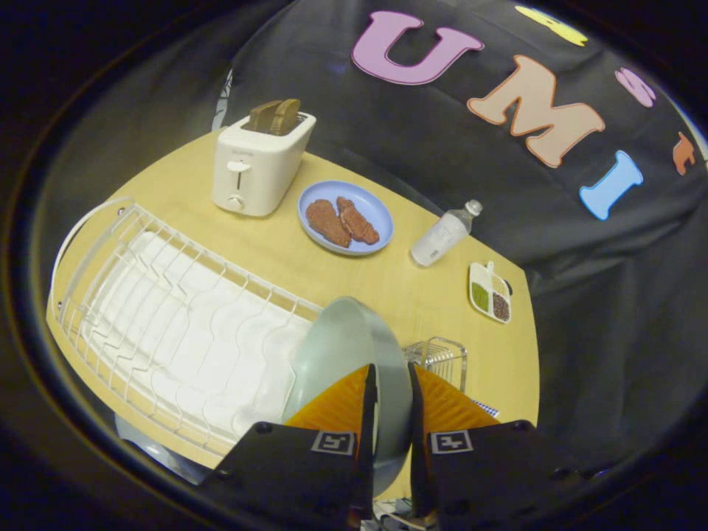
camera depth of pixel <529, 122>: 0.41 metres
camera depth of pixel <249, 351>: 0.29 metres
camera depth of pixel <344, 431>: 0.07 metres
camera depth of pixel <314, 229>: 0.44 metres
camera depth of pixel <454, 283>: 0.52 metres
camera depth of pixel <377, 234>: 0.49 metres
